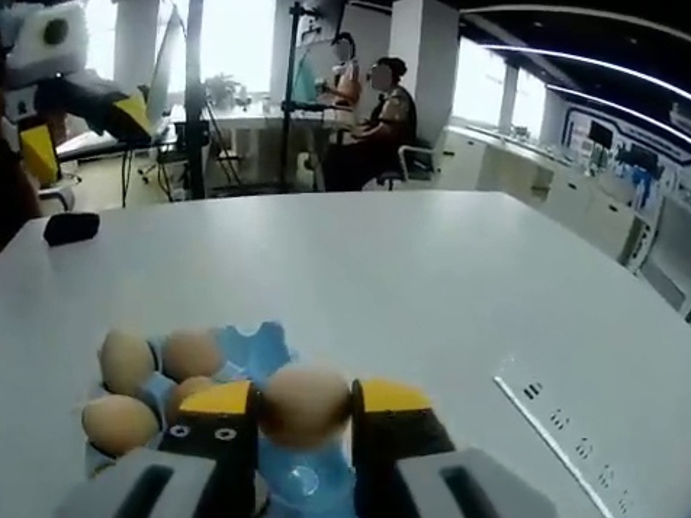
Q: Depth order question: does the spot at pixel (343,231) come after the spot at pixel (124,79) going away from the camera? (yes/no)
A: No
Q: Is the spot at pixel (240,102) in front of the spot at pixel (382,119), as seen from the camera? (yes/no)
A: No
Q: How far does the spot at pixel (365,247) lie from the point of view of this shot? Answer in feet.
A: 1.3
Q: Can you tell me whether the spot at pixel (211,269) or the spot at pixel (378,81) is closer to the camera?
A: spot at pixel (211,269)
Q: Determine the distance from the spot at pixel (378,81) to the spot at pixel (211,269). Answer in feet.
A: 6.3
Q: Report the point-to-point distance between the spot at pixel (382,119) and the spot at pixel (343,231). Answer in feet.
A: 5.2
